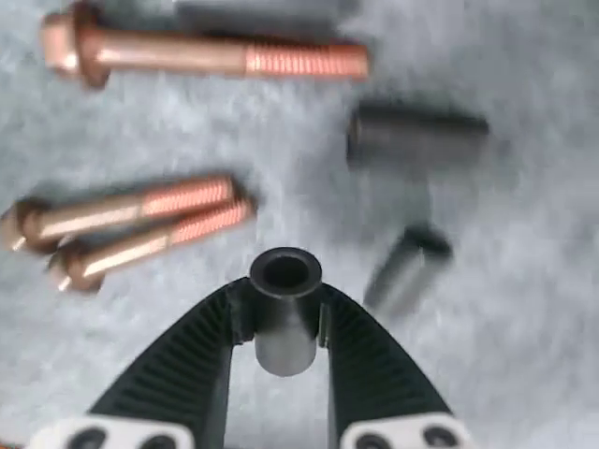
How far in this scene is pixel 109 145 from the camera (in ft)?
0.42

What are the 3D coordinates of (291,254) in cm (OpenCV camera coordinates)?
(-0.5, 0.9, 12.0)

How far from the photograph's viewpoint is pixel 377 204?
0.451ft

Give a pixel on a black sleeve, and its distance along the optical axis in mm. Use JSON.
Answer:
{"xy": [284, 351], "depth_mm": 122}

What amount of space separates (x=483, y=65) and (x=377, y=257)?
7.1 cm

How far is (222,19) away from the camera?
0.343ft

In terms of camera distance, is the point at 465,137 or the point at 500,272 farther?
the point at 500,272

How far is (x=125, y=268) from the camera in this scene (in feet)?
0.53

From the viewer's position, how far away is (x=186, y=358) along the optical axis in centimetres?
9.5

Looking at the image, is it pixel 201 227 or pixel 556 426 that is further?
pixel 556 426

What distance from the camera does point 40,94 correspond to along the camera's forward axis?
0.12m

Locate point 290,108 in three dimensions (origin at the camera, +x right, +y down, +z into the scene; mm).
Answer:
(-5, -32, 118)

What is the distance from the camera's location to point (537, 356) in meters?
0.18

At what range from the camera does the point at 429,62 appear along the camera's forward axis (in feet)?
0.36

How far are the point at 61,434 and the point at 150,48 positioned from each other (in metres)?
0.08

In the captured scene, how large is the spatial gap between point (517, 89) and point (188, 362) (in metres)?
0.11

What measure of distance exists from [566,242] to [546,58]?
6.7 cm

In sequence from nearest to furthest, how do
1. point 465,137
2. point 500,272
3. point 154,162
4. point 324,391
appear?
point 465,137
point 154,162
point 500,272
point 324,391
